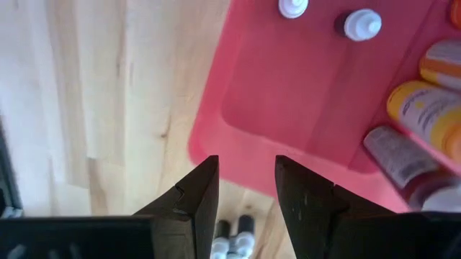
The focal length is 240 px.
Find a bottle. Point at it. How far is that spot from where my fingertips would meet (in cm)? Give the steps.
Where the fingertips would meet: pixel (252, 168), depth ≈ 10.9 cm
Bottle: pixel (426, 183), depth ≈ 13.6 cm
Ahead = object depth − fingertip depth = 13.6 − 10.9 = 2.7 cm
Right of the fingertips ≈ 10.5 cm
Down from the fingertips ≈ 1.4 cm
Straight-line distance = √(ahead² + right² + down²) = √(2.7² + 10.5² + 1.4²) = 10.9 cm
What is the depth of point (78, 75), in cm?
21.9
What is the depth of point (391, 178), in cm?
16.0
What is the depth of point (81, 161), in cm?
26.1
